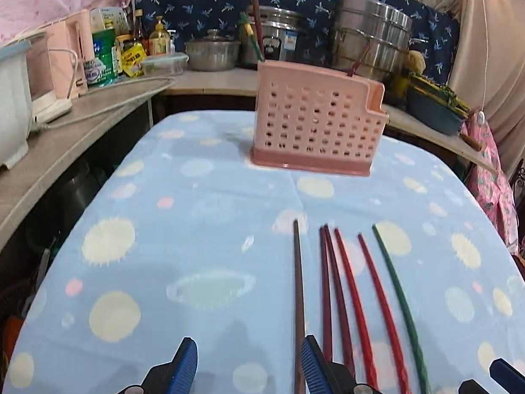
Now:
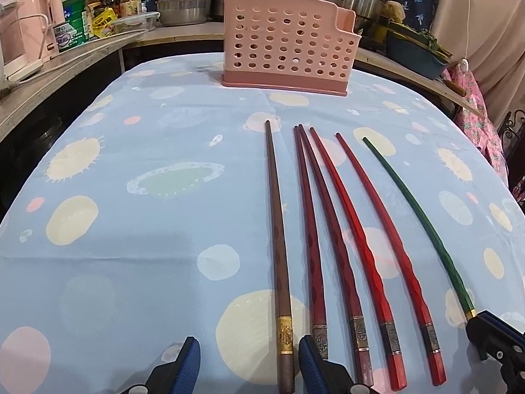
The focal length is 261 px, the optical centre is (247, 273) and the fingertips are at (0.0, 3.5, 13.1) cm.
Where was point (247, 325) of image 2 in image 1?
out of view
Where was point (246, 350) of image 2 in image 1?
out of view
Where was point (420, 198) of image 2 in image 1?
[426, 303]
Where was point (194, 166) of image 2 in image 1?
[227, 275]
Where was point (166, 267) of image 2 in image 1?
[205, 380]
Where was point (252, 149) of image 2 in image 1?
[280, 258]
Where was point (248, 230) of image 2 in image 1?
[275, 350]
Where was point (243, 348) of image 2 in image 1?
out of view
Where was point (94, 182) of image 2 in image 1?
[133, 278]
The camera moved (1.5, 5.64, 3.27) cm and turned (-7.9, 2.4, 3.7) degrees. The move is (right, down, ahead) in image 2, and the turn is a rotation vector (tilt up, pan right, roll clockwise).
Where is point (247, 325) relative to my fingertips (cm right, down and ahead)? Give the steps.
In image 1: out of view, so can't triangulate
Depth ≈ 13.3 cm
Right of the camera = (x - centre x) · depth / focal length = (247 - 247) · 13.3 / 261 = 0.0 cm
Down from the camera = (y - centre y) · depth / focal length = (325 - 273) · 13.3 / 261 = 2.6 cm
From the fingertips = (right, down, depth) - fingertips = (0.0, 2.6, 13.3) - (0.0, 3.5, 13.1) = (0.0, -0.9, 0.2) cm
Would the fingertips close on that exact spot? yes
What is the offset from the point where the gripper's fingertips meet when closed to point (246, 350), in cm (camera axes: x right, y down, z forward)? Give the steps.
In image 1: out of view, so can't triangulate
Depth ≈ 12.6 cm
Right of the camera ≈ -0.1 cm
Down from the camera ≈ 3.9 cm
From the fingertips = (right, down, depth) - fingertips = (-0.1, 3.9, 12.6) - (0.0, 3.5, 13.1) = (-0.1, 0.4, -0.5) cm
Would the fingertips close on that exact spot? yes
